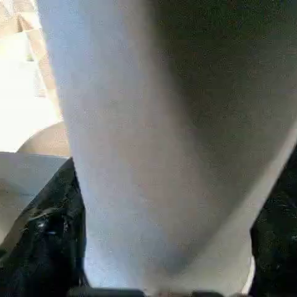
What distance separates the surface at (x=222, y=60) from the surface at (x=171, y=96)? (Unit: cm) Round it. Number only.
1
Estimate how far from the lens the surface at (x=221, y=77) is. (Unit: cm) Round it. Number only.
4
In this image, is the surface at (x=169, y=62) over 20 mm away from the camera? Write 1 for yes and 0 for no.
1
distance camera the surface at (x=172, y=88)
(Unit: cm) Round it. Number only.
4
